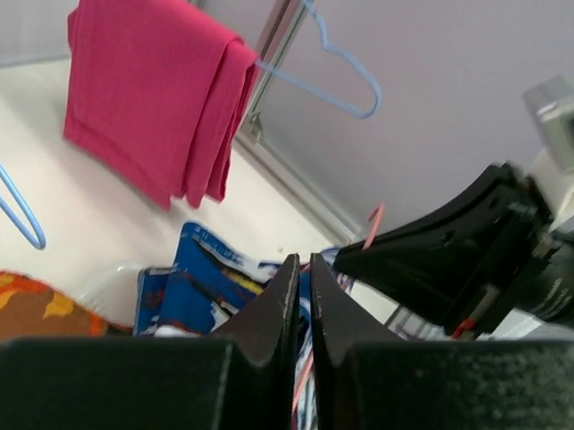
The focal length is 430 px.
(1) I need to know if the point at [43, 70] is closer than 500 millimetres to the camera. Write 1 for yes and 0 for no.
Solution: 0
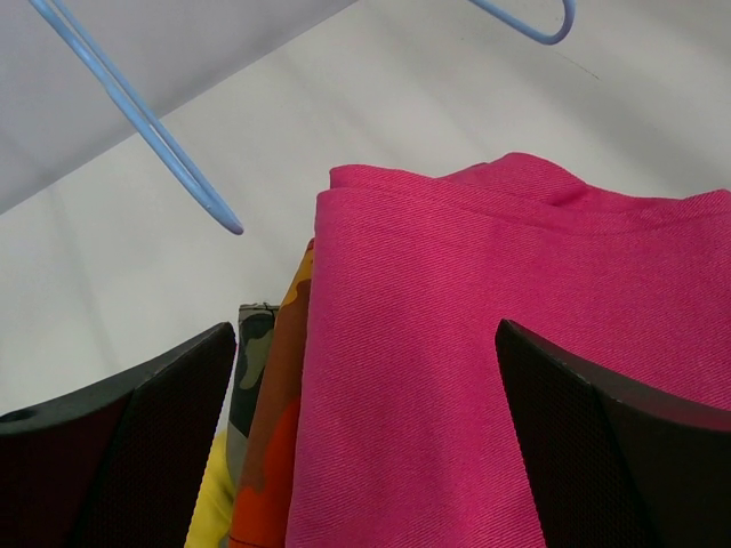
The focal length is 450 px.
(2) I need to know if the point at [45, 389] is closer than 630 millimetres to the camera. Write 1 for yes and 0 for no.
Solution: 1
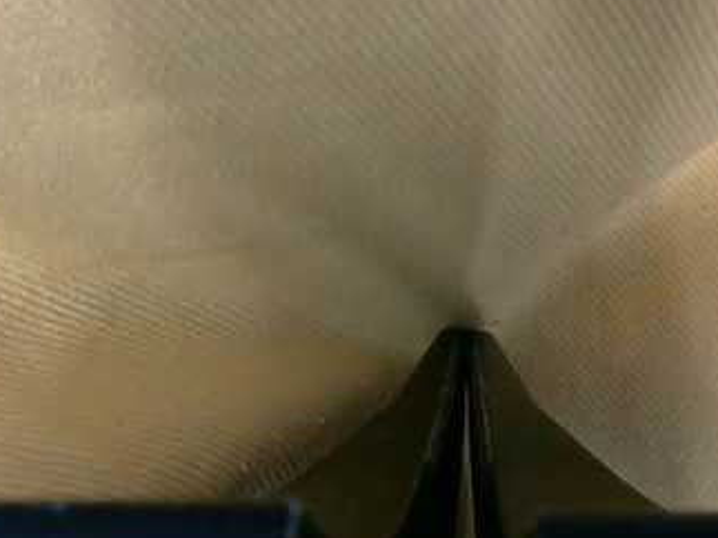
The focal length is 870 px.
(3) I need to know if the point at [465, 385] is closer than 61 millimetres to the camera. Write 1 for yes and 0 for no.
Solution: 0
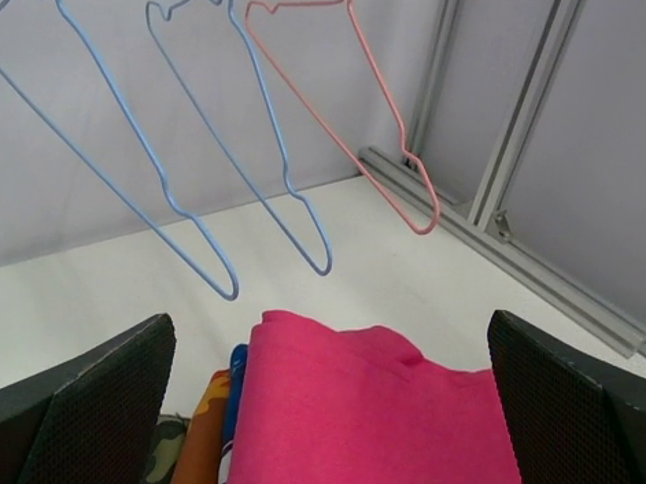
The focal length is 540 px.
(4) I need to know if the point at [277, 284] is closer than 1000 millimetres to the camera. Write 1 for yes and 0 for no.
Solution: 1
